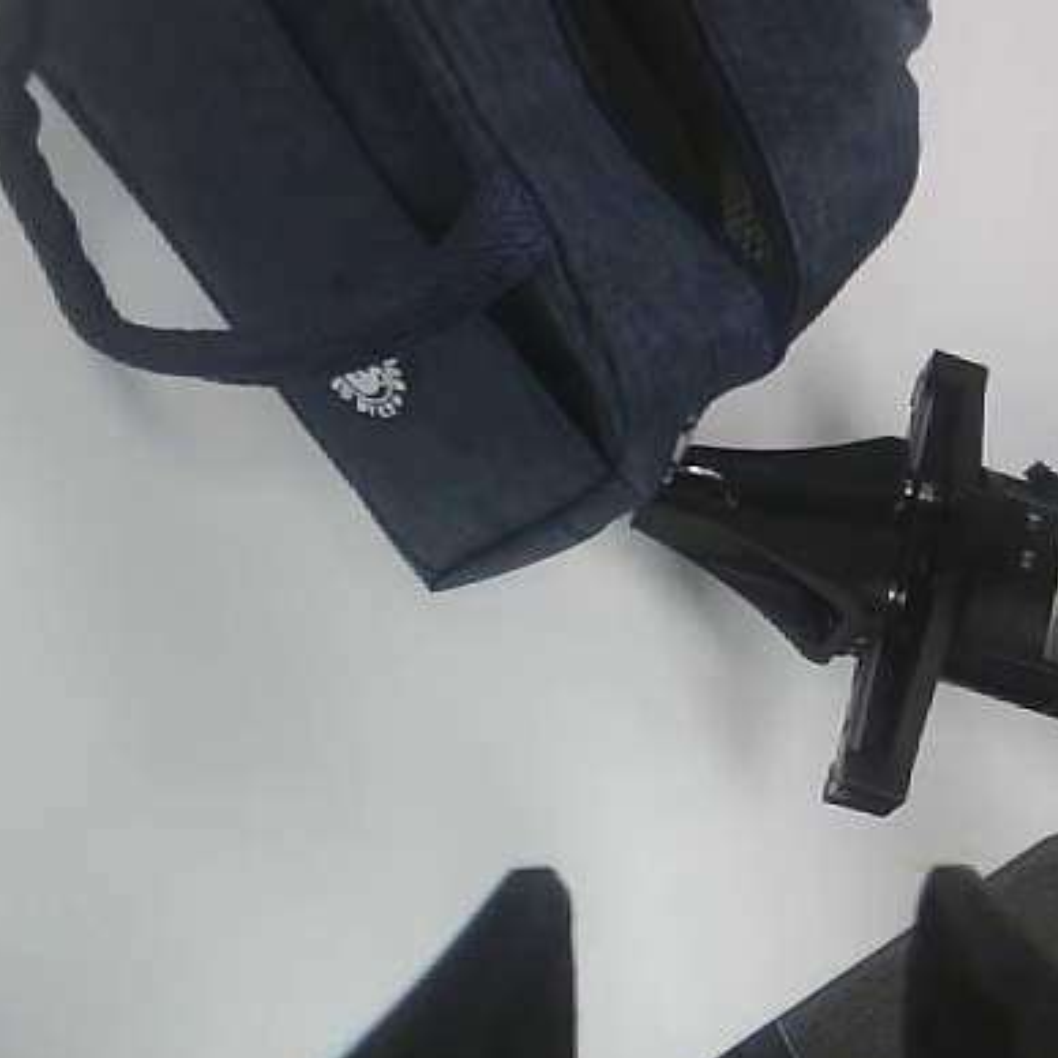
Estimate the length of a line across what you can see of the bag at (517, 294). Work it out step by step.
Real span ≈ 18.4 cm
Endpoints: (58, 294), (833, 294)
Span in the image = 833 - 58 = 775 px
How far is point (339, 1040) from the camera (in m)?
0.412
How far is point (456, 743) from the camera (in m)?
0.440
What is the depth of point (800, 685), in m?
0.502
